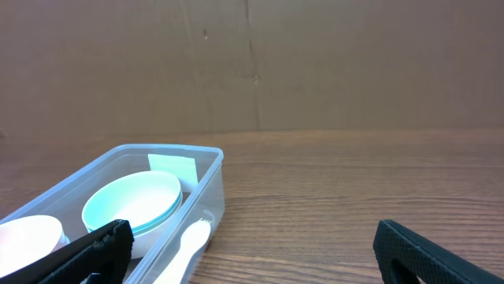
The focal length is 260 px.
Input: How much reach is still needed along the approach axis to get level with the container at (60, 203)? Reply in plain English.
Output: The along-axis distance from the fingertips to the container at (60, 203) works out to 0.174 m.
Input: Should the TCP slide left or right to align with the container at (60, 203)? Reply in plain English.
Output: Horizontally, the container at (60, 203) is offset from the gripper to the left.
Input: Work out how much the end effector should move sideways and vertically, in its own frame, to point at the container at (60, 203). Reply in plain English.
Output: The sideways and vertical offset from the gripper's axis to the container at (60, 203) is 0.231 m left and 0.125 m down.
